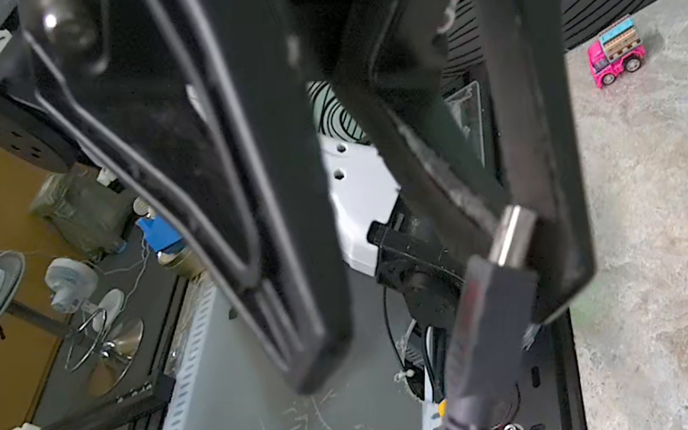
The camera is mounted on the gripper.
which of the spot at 401,161 and the spot at 671,303 does the camera see from farther away
spot at 671,303
Which one is closer to the lens, the spot at 617,37 or the spot at 682,122, in this image?
spot at 682,122
Along the viewing direction, how far away is the spot at 421,170? Report lengths in mm.
111
In this picture, how far from the camera is the spot at 642,116? Report lengths in mm.
470
What distance separates the spot at 682,195 from the camera? Report lengths in mm.
405
How far is it from the spot at 671,303 over to the spot at 401,161? Report lengths in mm.
329
Any idea how far the spot at 421,170 is from the spot at 642,116? Report lengths in mm.
432
